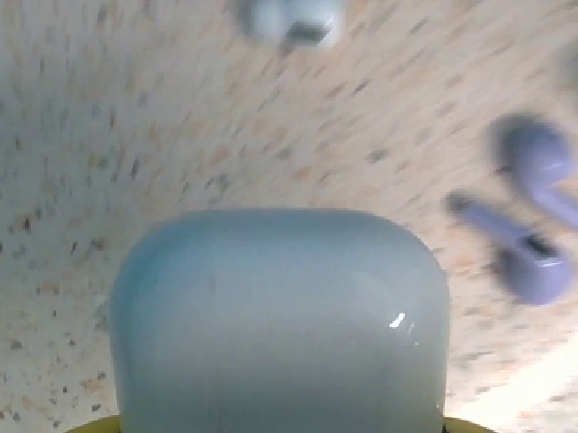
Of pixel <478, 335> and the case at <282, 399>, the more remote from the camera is pixel <478, 335>.
